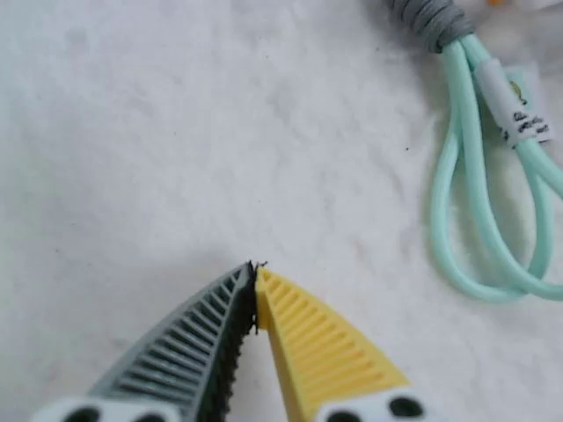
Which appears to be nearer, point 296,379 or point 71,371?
point 296,379

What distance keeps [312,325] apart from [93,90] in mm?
138

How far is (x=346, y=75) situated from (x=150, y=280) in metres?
0.11

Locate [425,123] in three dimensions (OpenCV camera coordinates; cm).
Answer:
(5.6, -3.4, 15.6)

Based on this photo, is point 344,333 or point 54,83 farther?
point 54,83

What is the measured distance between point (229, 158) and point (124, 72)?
0.198 ft

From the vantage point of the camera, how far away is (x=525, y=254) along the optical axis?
148 mm

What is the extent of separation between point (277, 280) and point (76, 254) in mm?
89

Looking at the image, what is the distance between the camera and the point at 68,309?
0.16 meters

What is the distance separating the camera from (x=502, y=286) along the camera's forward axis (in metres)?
0.15

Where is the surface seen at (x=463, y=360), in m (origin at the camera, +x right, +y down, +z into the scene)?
(0.066, 0.054, 0.144)

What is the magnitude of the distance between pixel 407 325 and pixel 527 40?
4.70 inches

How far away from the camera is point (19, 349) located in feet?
0.50

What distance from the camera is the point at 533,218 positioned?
0.15 m

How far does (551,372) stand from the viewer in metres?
0.14

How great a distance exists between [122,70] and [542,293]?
184 millimetres

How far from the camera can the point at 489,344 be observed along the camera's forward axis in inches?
5.66

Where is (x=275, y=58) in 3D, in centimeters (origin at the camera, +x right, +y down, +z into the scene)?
(-0.2, -6.4, 16.6)

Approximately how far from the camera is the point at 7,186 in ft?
0.53

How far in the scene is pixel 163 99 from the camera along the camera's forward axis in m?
0.17

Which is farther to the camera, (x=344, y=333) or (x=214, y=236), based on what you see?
(x=214, y=236)
